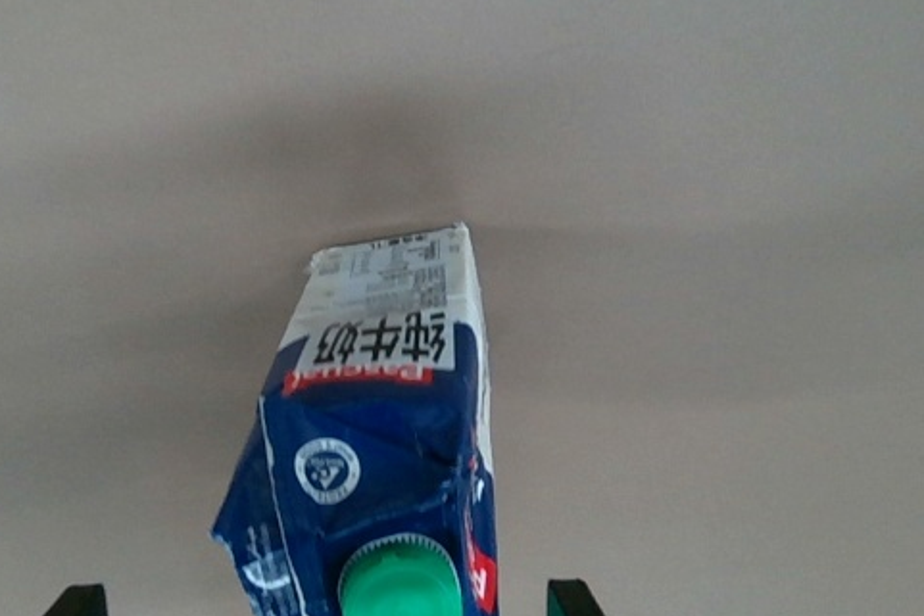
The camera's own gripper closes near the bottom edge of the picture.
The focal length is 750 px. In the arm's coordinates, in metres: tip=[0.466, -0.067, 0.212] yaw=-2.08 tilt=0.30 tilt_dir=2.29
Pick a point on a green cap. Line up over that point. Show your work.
Green cap: at (400, 593)
Spot straight below the gripper: (343, 520)
Error right in the image ≈ 0.015 m
Error up in the image ≈ -0.018 m
Image right, in the arm's axes = (cos(yaw), sin(yaw)) = (cos(-2.08), sin(-2.08)) = (-0.487, -0.873)
Image up, in the arm's axes = (-sin(yaw), cos(yaw)) = (0.873, -0.487)
Move = error right × image right + error up × image up = 0.015 × (-0.487, -0.873) + (-0.018) × (0.873, -0.487) = (-0.023, -0.004) m
Target = tip + move = (0.466, -0.067) + (-0.023, -0.004) = (0.443, -0.071) m
Distance to move = √((-0.023)² + (-0.004)²) = 0.023 m
Already lined up (within 0.02 m)? 0.023 ≥ 0.02, so no
